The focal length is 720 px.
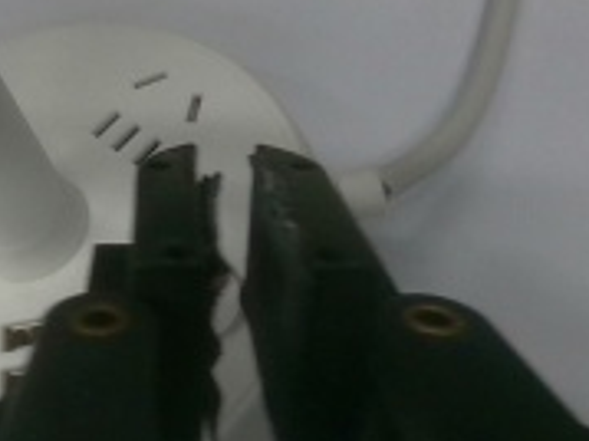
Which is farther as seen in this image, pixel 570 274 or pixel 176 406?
pixel 570 274

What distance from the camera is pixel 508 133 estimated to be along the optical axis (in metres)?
0.179

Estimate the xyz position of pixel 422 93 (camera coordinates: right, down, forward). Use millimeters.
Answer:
(31, -32, 187)

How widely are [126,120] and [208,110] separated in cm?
1.8

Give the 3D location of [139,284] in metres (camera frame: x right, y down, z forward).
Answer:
(-0.017, 0.007, 0.077)

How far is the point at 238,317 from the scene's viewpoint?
110mm

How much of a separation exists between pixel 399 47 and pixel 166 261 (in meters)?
0.134

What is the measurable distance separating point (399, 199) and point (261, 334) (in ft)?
0.294

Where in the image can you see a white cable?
(488, 24)

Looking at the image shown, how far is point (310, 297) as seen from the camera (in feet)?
0.255

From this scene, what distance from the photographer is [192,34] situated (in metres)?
0.202

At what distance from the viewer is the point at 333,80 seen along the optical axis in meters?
0.191

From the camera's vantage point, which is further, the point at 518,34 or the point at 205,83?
the point at 518,34

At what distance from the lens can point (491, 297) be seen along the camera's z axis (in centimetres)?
16.1

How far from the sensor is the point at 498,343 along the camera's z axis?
7.4 cm

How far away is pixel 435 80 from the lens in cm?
18.9

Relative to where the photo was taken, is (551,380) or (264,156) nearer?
(264,156)

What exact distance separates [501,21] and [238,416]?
0.128 m
